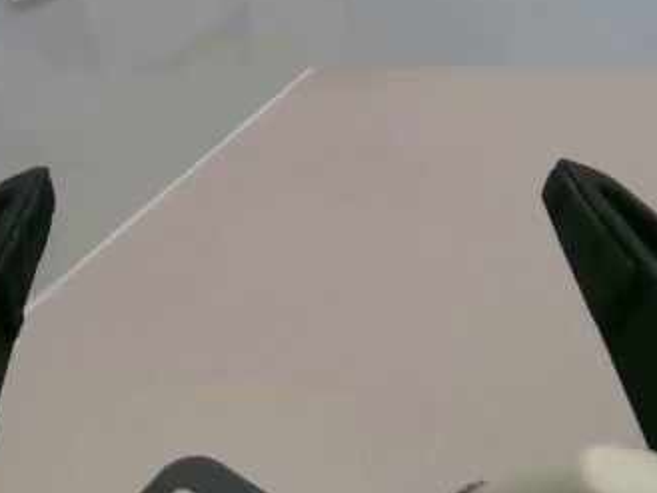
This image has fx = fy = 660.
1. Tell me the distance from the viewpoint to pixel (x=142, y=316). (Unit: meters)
Its depth is about 0.610 meters.
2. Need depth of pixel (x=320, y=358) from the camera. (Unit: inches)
Estimated at 20.8 inches.
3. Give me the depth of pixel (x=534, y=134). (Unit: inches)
Depth: 32.4 inches.
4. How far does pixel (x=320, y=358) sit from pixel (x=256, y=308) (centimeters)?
Estimated: 9.7 centimeters.
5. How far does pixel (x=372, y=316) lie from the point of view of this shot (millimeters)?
About 564 millimeters.
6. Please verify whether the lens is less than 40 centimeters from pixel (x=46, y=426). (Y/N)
N.
